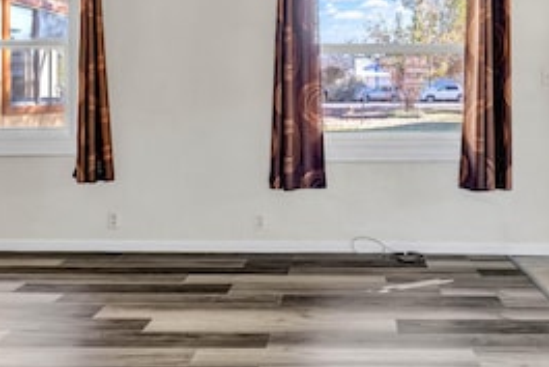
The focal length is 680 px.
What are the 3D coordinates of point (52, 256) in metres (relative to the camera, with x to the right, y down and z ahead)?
(-1.50, 0.47, 5.01)

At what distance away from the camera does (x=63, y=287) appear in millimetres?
4215

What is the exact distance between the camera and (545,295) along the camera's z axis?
3.80m

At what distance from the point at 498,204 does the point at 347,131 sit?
120 centimetres

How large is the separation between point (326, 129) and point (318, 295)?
1430 mm

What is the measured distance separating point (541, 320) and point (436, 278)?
88cm

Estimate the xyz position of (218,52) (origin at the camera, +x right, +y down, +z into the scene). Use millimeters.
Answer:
(-386, -936, 4830)

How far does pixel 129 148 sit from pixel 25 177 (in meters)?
0.77

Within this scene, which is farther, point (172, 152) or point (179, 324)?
point (172, 152)

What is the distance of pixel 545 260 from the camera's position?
4593 mm

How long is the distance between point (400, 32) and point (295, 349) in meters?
2.61

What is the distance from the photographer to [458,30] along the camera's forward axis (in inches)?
186

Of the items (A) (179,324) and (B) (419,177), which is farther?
(B) (419,177)

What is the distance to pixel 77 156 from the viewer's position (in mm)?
4885

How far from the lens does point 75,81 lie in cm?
501

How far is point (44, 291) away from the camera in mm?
4134

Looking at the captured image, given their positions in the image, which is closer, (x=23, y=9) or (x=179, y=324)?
(x=179, y=324)

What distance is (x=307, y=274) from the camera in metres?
4.34

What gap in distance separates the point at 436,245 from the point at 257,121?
5.06 ft

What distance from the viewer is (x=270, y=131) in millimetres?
4843

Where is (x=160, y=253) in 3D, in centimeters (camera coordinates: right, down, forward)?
(-77, 47, 498)
